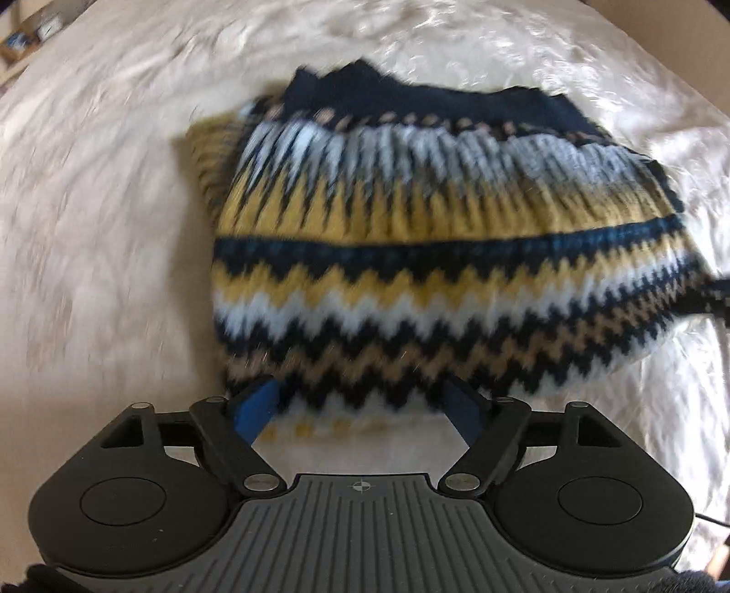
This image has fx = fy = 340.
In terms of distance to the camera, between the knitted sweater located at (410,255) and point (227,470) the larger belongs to the knitted sweater located at (410,255).
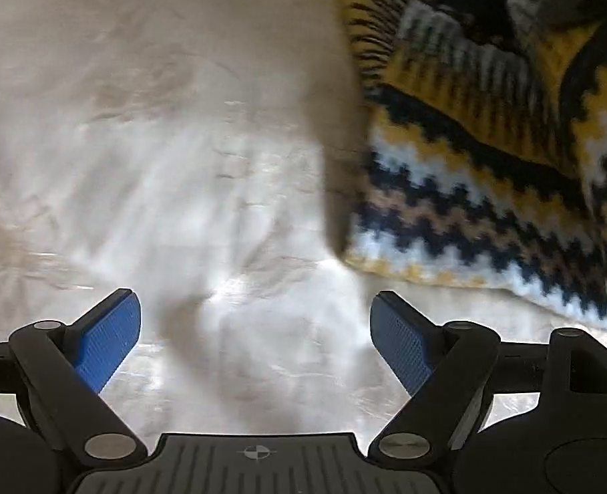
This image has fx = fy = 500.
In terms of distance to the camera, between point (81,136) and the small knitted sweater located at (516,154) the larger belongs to the small knitted sweater located at (516,154).
